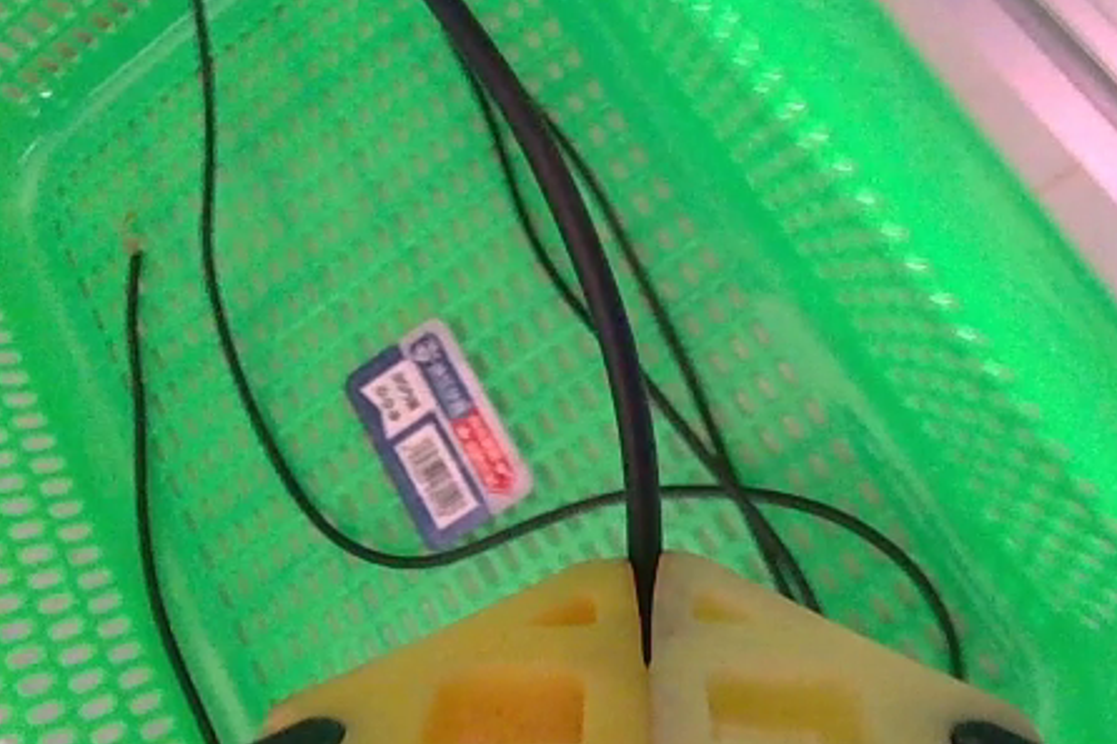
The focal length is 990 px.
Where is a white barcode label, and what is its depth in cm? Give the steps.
Pixel: (424, 452)
Opposite edges: (413, 431), (459, 520)
Apparent size = √((459 - 413)² + (520 - 431)²) = 100 px
Physical size ≈ 2.7 cm
Distance from the camera = focal length × physical size / apparent size = 990 × 2.7 / 100 = 26.7 cm
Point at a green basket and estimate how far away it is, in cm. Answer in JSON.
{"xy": [920, 364], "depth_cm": 20.1}
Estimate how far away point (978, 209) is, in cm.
14.9
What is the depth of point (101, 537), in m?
0.274
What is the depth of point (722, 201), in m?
0.251
